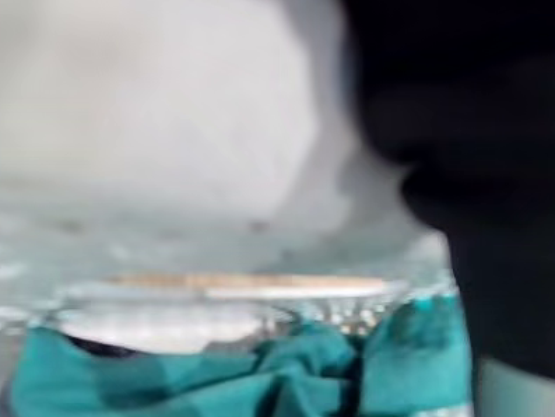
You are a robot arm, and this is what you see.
<question>depth of the surface at column 327, row 315 relative to the surface at column 481, row 388, how much more
Report lengths in m.</question>
<answer>Around 0.120 meters</answer>
<question>The surface at column 327, row 315 from the surface at column 325, row 177, distance in m?</question>
<answer>Around 0.128 meters</answer>
<question>I need to know which of the surface at column 239, row 38 and the surface at column 204, row 395 is farther from the camera.</question>
<answer>The surface at column 204, row 395</answer>
<question>From this vantage point, how far off is the surface at column 94, row 122 in m?</question>
<answer>Around 0.050 meters</answer>
<question>What depth does the camera see the surface at column 325, row 177 at in m?</question>
<answer>Around 0.065 meters</answer>
<question>What is the Euclidean distance between the surface at column 239, row 38 and the surface at column 94, row 122 in m?</question>
<answer>Around 0.019 meters</answer>
<question>I want to know how far the surface at column 206, row 211 is from the camera. Report lengths in m.</question>
<answer>Around 0.065 meters</answer>
<question>Tell me how far it is between the surface at column 204, row 395 and the surface at column 481, row 388. Report lengths in m.</question>
<answer>Around 0.097 meters</answer>
